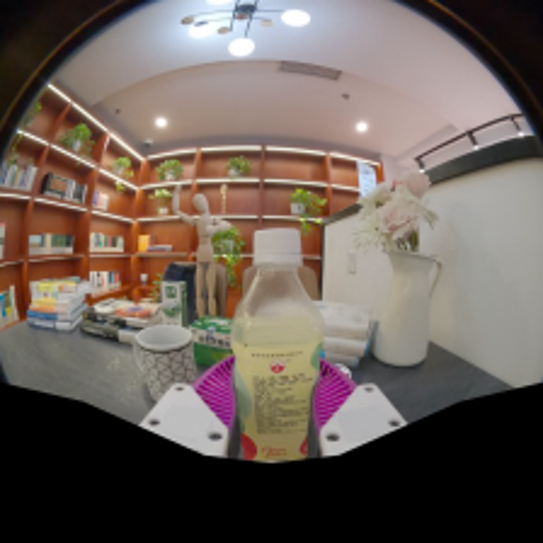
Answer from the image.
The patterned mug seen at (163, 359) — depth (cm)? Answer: Roughly 20.7 centimetres.
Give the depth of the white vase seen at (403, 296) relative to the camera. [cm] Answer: About 32.3 centimetres from the camera.
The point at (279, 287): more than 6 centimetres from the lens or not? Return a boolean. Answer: True
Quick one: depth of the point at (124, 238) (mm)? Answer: 2205 millimetres, roughly.
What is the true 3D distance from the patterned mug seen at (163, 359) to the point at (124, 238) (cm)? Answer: It comes to 271.7 centimetres.
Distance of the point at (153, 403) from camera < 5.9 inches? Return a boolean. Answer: False
